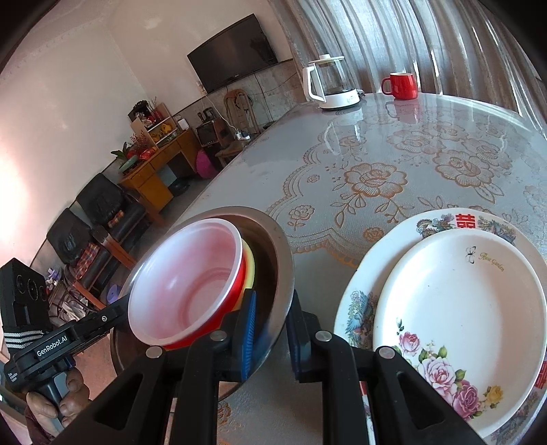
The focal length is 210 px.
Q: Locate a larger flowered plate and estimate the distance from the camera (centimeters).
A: <359, 308>, 11.9cm
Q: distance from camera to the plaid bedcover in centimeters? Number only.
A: Not in this picture.
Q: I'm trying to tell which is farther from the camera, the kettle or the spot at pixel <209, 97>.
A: spot at pixel <209, 97>
